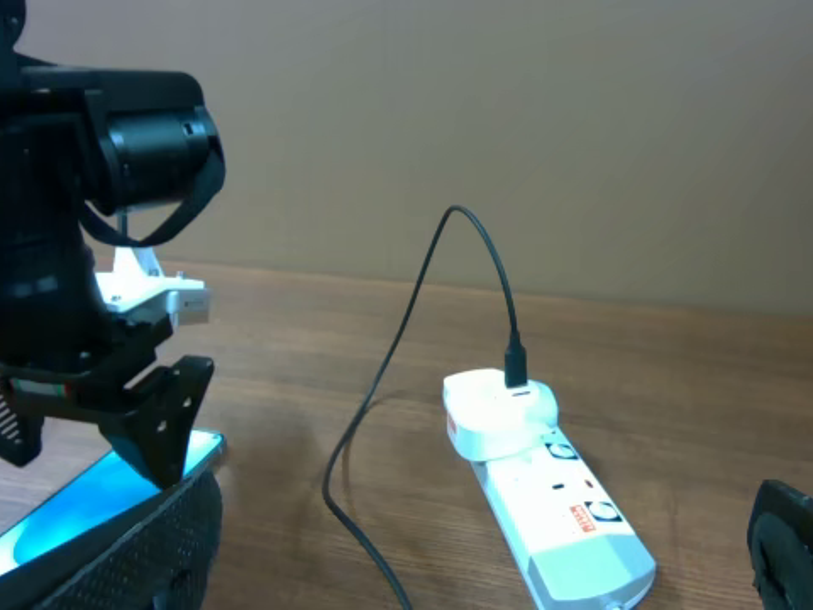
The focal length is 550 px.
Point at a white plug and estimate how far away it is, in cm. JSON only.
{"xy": [500, 415], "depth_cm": 33.9}
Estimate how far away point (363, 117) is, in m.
0.60
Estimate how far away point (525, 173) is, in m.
0.60
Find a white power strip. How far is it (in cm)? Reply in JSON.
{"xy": [586, 565], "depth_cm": 27.8}
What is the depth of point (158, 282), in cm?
33.6
